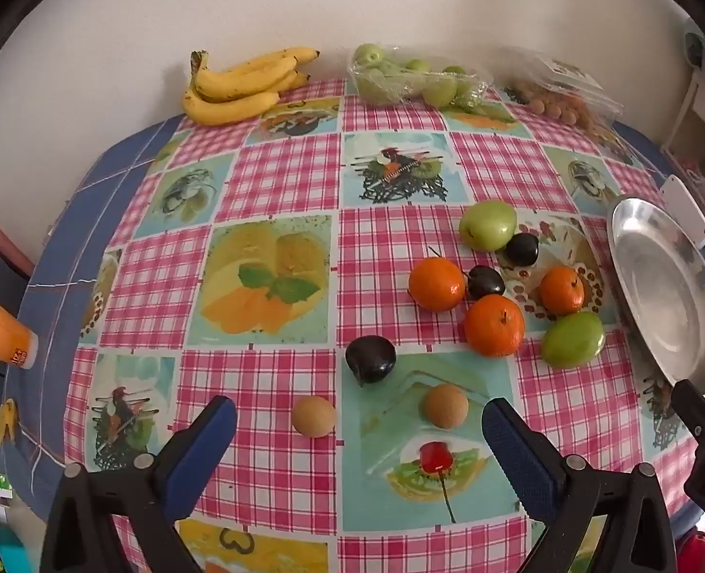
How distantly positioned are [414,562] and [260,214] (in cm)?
30.3

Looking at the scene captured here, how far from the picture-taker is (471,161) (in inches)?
11.03

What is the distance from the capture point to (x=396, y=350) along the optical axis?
192mm

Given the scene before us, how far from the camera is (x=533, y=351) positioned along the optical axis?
0.594ft

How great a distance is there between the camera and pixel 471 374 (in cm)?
17.9

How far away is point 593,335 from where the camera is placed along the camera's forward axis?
0.485ft

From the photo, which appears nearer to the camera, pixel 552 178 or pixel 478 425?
pixel 478 425

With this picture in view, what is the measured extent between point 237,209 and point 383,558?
313mm

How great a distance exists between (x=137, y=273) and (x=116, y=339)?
0.07 metres

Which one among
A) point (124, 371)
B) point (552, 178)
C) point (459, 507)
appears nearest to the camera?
point (459, 507)

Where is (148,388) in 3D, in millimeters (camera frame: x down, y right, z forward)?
(80, -169, 190)

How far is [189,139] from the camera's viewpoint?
373 mm

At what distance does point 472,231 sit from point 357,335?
0.11 m

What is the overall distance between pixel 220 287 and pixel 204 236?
0.218 feet

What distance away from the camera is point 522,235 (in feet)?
0.68

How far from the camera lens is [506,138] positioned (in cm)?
30.0

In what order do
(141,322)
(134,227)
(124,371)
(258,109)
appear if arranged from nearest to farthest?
(124,371) → (141,322) → (134,227) → (258,109)

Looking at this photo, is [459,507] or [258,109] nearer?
[459,507]

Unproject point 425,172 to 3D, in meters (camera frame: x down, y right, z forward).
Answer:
(-0.115, 0.072, 0.274)

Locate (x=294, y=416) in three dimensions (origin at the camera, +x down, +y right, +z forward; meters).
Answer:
(0.075, -0.034, 0.158)

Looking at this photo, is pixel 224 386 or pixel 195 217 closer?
pixel 224 386

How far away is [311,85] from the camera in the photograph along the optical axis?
414 mm

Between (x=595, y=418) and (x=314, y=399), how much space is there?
0.674 feet
